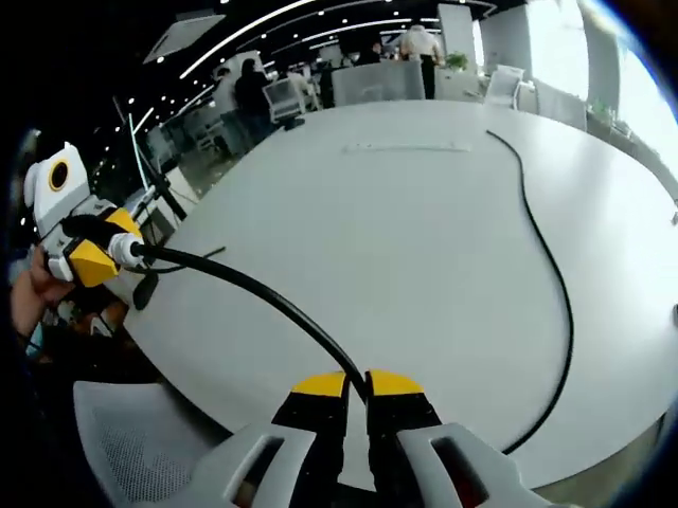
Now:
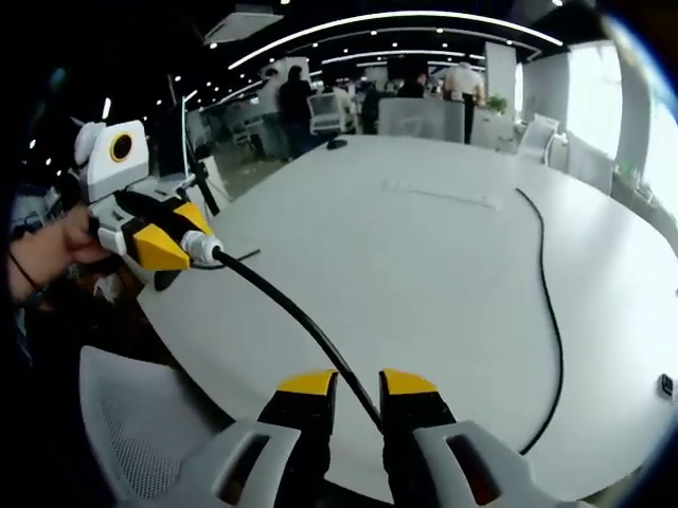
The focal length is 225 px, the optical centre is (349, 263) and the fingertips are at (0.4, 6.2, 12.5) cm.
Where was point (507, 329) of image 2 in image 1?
[501, 277]
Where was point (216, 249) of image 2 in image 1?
[134, 246]
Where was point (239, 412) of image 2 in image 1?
[236, 424]
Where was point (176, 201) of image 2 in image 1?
[110, 210]
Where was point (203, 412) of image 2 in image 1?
[199, 426]
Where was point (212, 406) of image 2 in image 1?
[207, 420]
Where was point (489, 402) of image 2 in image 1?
[496, 365]
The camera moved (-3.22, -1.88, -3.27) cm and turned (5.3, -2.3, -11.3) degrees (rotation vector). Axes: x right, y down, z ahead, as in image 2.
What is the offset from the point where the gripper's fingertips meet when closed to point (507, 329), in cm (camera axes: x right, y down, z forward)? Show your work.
Same point in image 1: (501, 277)
Lens distortion: too large to triangulate
Depth ≈ 23.8 cm
Right of the camera ≈ 21.4 cm
Down from the camera ≈ 9.0 cm
From the fingertips = (right, down, depth) − fingertips = (21.4, 9.0, 23.8) − (0.4, 6.2, 12.5) = (21.0, 2.8, 11.3) cm
If I closed now, would that point be between the fingertips? no
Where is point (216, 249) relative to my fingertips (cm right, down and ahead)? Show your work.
Same point in image 1: (134, 246)
Lens distortion: too large to triangulate
Depth ≈ 11.1 cm
Right of the camera ≈ -7.5 cm
Down from the camera ≈ -0.8 cm
From the fingertips = (right, down, depth) − fingertips = (-7.5, -0.8, 11.1) − (0.4, 6.2, 12.5) = (-7.9, -7.0, -1.4) cm
If I closed now, would that point be between the fingertips? no
